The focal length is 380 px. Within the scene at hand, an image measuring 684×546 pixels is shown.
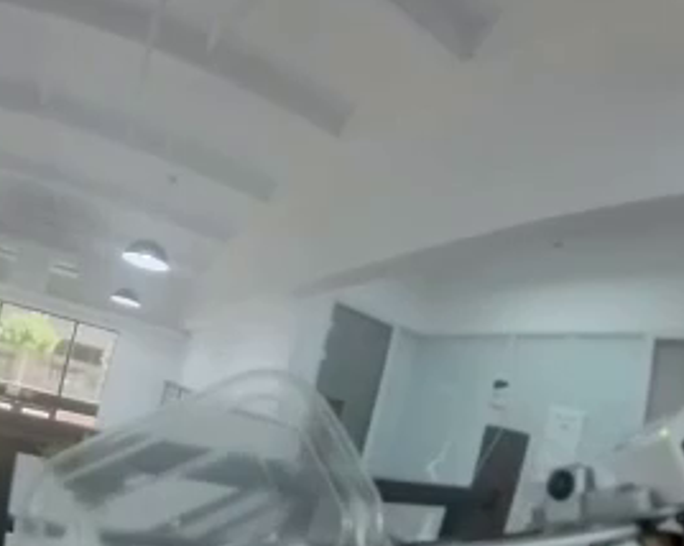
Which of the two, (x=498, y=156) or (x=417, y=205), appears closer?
(x=498, y=156)

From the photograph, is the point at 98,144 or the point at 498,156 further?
the point at 98,144

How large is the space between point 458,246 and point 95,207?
5.238m

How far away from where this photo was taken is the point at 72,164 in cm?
441.3

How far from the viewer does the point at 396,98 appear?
3.171 metres

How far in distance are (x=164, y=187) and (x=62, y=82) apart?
1.789 m

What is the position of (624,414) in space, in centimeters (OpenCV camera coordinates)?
(226.2, 94.4, 264.8)

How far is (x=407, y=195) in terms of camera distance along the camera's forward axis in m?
2.569

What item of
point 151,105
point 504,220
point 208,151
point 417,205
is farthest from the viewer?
point 208,151

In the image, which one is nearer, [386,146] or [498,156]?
[498,156]

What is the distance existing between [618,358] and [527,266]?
129.3 cm

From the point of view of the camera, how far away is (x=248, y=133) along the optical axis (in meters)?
4.021

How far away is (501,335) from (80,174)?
17.932ft

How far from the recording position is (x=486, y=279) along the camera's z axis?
4.229 metres

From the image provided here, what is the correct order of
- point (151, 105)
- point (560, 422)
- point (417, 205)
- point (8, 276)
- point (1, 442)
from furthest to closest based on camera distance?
point (8, 276) > point (151, 105) > point (560, 422) > point (417, 205) > point (1, 442)

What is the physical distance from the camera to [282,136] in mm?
3996

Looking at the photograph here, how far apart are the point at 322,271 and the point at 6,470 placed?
264.0 cm

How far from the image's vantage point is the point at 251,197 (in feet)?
15.769

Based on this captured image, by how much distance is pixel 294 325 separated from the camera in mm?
3761

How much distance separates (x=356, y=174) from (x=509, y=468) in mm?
2452

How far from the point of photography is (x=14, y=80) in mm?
3190

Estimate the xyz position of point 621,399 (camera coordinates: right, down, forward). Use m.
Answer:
(2.260, 0.843, 2.719)

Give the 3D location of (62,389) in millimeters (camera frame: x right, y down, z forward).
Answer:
(-4632, 1700, 5156)
